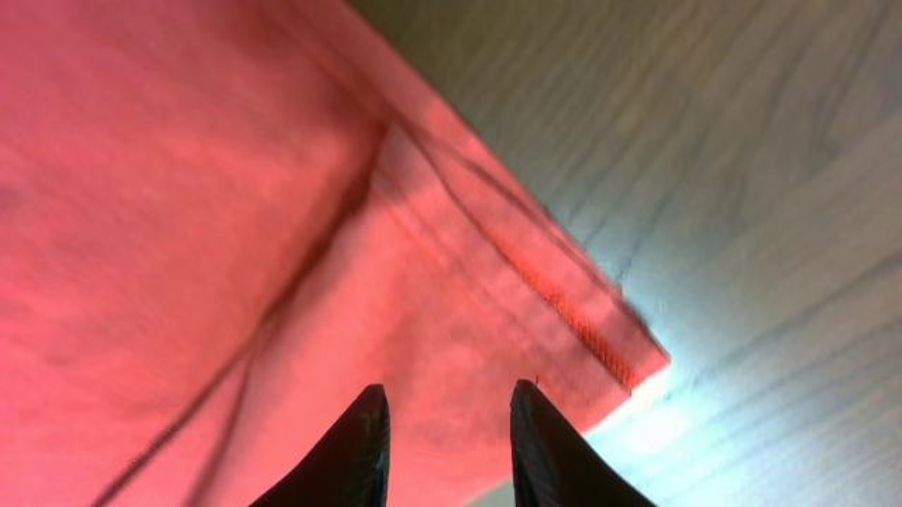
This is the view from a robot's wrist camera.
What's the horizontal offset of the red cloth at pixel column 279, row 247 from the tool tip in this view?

5.9 centimeters left

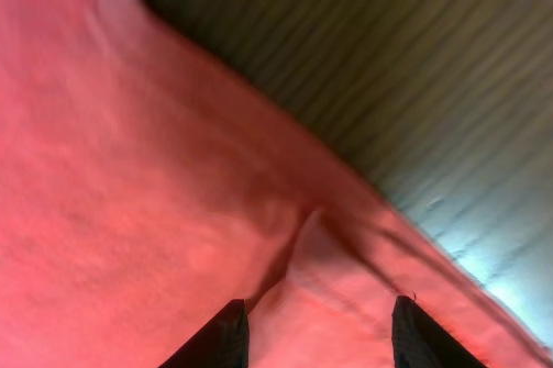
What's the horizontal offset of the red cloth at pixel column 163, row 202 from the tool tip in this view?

5.3 centimeters left

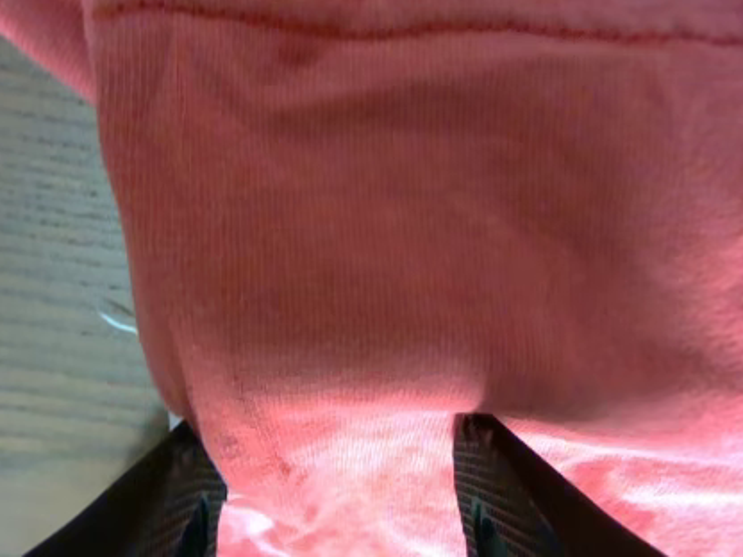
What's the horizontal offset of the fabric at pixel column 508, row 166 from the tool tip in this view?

2.8 centimeters right

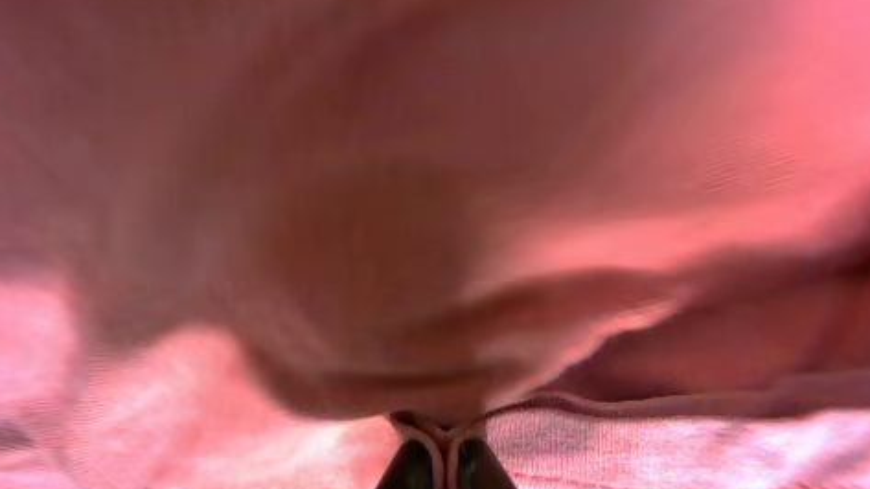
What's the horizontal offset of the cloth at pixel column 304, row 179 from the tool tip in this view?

2.2 centimeters left

